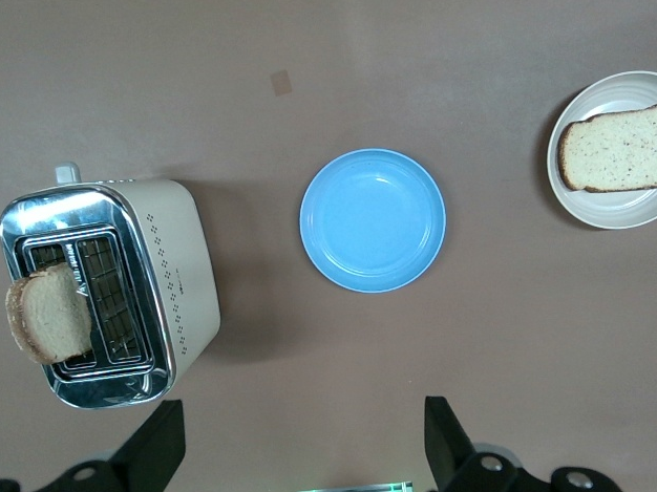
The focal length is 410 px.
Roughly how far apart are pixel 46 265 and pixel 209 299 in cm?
19.6

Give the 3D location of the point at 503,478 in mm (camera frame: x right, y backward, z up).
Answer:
(43, -97, -57)

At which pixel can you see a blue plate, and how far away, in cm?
(373, 221), 57.3 cm

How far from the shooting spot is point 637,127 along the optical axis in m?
0.516

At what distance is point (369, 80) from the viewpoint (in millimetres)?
546

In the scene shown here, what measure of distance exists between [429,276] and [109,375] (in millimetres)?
427

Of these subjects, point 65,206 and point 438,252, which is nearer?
point 65,206

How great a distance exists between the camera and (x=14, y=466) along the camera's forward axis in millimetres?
699

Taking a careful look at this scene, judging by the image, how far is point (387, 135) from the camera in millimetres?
558

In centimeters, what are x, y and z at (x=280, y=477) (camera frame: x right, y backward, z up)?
(-8.0, -67.3, -39.0)

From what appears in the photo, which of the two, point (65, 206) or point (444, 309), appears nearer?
point (65, 206)

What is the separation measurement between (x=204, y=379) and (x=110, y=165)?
354 mm

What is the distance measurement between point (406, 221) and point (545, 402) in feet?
1.182

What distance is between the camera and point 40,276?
417 millimetres

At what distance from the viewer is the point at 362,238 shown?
0.579 m

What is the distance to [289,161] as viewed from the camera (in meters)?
0.572

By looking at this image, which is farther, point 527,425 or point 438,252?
point 527,425

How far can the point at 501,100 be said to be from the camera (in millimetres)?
540
